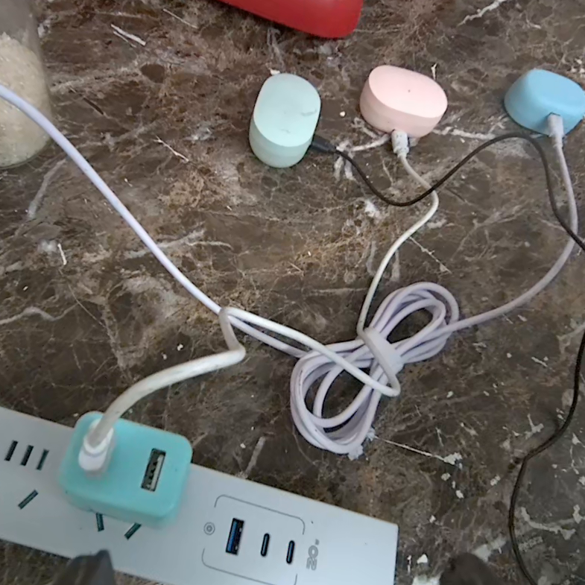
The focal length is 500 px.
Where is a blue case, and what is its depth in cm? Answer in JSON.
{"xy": [545, 96], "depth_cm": 38.0}
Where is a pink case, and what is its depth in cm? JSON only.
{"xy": [404, 96], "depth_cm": 34.4}
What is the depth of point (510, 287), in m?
0.331
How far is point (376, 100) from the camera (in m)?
0.343
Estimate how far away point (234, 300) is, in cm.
28.2
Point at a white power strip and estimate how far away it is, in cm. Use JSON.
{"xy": [344, 580], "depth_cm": 20.6}
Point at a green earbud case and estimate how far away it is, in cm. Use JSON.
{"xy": [285, 118], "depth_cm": 31.0}
